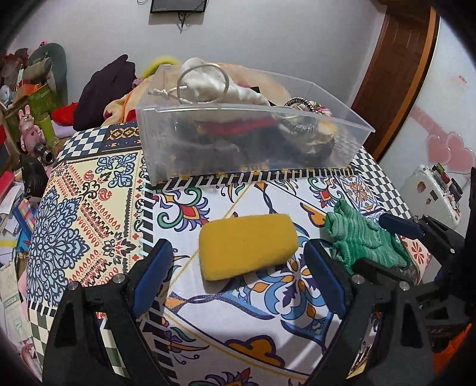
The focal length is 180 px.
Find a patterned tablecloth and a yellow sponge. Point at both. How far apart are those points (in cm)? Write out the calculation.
Patterned tablecloth: pixel (89, 214), depth ≈ 12.3 cm
Yellow sponge: pixel (248, 246), depth ≈ 10.3 cm
Difference in the image plane ≈ 14.1 cm
Depth difference = 12.3 - 10.3 = 2.0 cm
Total distance = √(difference in the image plane² + depth difference²) = √(14.1² + 2.0²) = 14.2 cm
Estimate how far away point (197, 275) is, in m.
0.115
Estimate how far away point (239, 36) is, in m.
1.077
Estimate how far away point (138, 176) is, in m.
0.161
